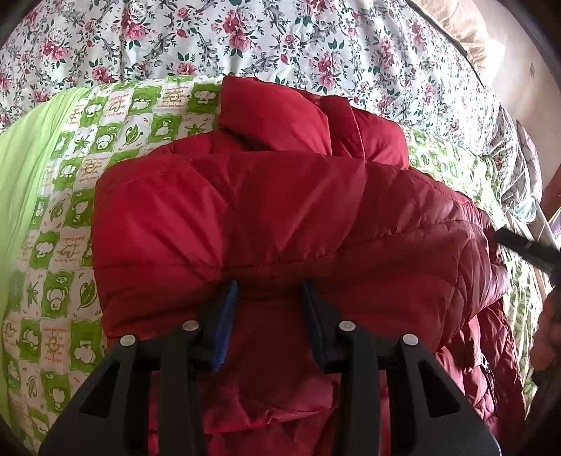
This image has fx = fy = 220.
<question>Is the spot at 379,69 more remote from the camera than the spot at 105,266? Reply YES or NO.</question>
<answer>YES</answer>
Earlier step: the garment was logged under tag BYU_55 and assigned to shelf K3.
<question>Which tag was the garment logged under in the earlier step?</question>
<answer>BYU_55</answer>
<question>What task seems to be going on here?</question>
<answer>Someone seems to be handling or folding a piece of clothing on a bed.</answer>
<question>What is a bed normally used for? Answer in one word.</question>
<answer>sleeping</answer>
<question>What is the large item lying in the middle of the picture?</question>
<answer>a red puffy jacket</answer>
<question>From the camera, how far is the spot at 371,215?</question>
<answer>~4.8 inches</answer>
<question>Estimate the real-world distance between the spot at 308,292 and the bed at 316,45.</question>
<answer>~12.2 inches</answer>
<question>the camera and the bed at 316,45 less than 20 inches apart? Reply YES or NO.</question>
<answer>YES</answer>
